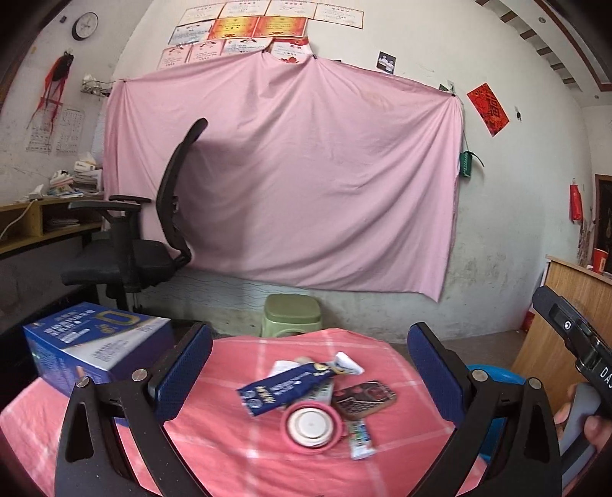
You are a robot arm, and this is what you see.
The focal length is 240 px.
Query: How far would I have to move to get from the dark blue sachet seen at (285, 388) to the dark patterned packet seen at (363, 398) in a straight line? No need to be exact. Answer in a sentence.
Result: A string stretched from the dark blue sachet seen at (285, 388) to the dark patterned packet seen at (363, 398) would measure 0.10 m.
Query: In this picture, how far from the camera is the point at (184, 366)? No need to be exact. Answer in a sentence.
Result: The camera is separated from the point at (184, 366) by 0.07 m.
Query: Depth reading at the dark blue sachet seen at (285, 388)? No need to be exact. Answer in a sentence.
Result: Relative to the camera, the dark blue sachet seen at (285, 388) sits at a depth of 0.22 m.
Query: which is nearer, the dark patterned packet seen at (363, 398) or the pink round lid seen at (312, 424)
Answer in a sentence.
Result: Of the dark patterned packet seen at (363, 398) and the pink round lid seen at (312, 424), the one in front from the camera's view is the pink round lid.
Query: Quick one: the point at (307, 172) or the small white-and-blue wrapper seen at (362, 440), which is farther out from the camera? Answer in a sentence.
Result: Between the point at (307, 172) and the small white-and-blue wrapper seen at (362, 440), the one that lies farther from the camera is the point at (307, 172).
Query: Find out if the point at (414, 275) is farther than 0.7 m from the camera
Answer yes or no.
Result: Yes.
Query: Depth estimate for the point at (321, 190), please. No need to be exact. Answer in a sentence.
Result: The point at (321, 190) sits 1.02 m from the camera.
